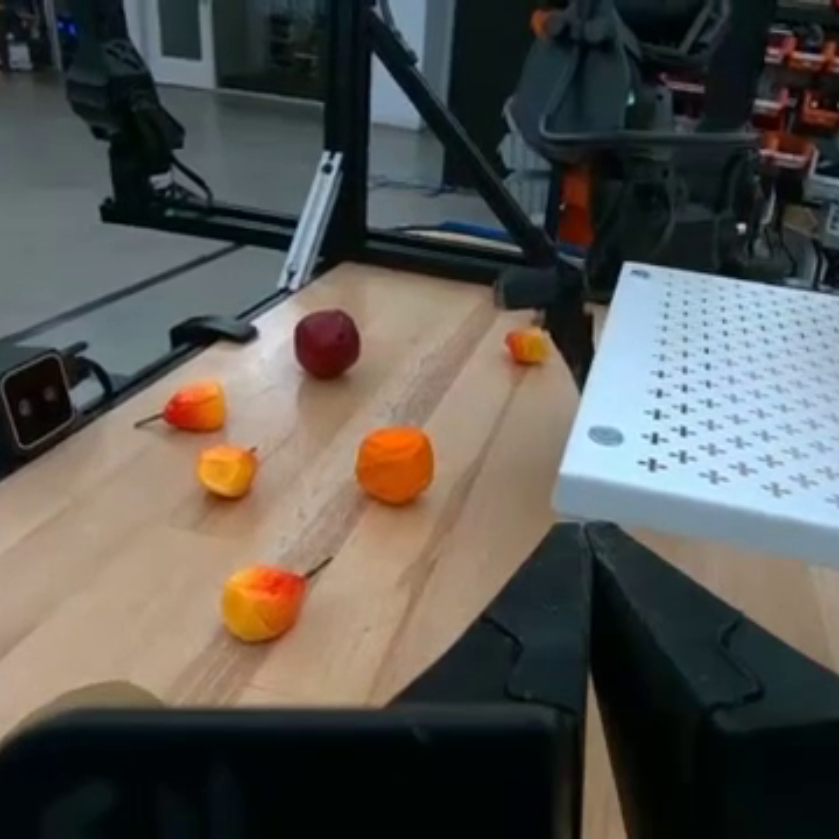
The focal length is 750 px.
[request] Estimate the dark-red ball located at (x=329, y=346)'s real width, not how big it looks in the image.
1: 1.0 inches
2: 3.2 inches
3: 1.8 inches
[reply] 3: 1.8 inches
[request] how wide would u say the small orange fruit located at (x=397, y=462) is
1: 0.8 inches
2: 1.6 inches
[reply] 2: 1.6 inches
[request] I'd like to know which is nearer the camera: the dark-red ball located at (x=329, y=346) or the small orange fruit located at (x=397, y=462).
1: the dark-red ball
2: the small orange fruit
[reply] 2: the small orange fruit
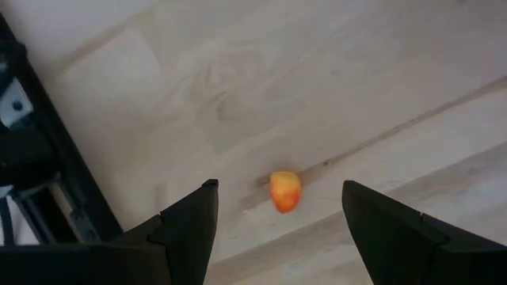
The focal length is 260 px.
[request] Estimate the round orange fruit located at (x=283, y=179)'s real width, not how big it looks in the image. Report lengths in inches.
[reply] 1.0 inches.
